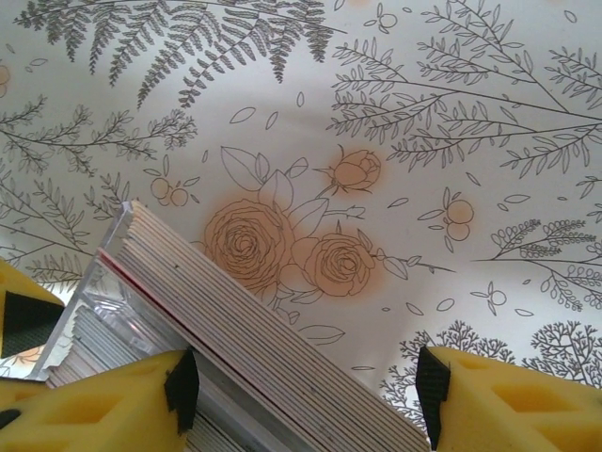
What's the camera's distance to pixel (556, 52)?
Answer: Estimated at 0.143 m.
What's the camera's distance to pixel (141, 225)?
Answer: Estimated at 0.088 m.
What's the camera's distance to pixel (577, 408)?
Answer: Estimated at 0.062 m.
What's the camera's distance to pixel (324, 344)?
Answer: Estimated at 0.153 m.
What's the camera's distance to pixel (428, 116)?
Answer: Estimated at 0.150 m.
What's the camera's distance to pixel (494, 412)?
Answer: Estimated at 0.060 m.
